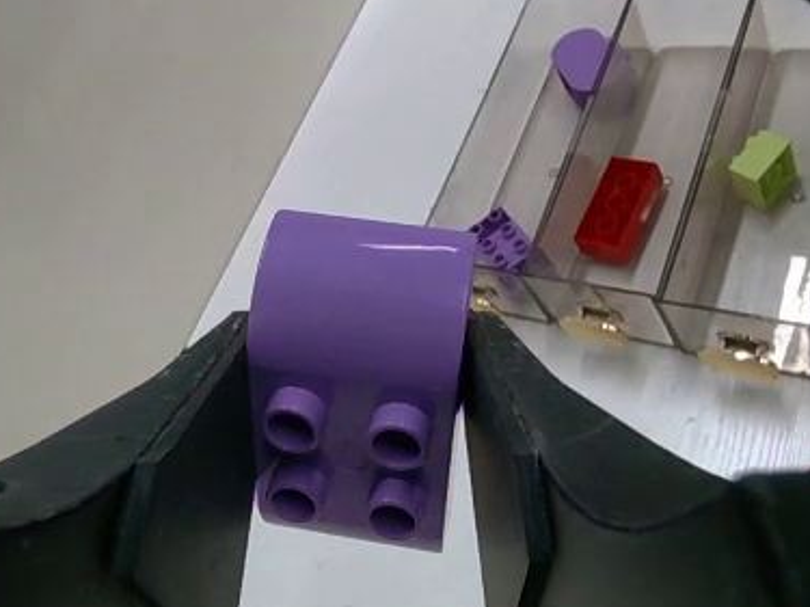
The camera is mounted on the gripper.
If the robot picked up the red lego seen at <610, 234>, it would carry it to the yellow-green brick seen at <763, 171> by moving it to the right in the frame.
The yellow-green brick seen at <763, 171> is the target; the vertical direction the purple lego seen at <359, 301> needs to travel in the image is up.
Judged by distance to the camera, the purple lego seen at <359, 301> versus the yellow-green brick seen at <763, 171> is closer.
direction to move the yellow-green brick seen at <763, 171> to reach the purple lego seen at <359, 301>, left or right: left
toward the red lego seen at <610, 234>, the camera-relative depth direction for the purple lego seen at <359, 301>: farther
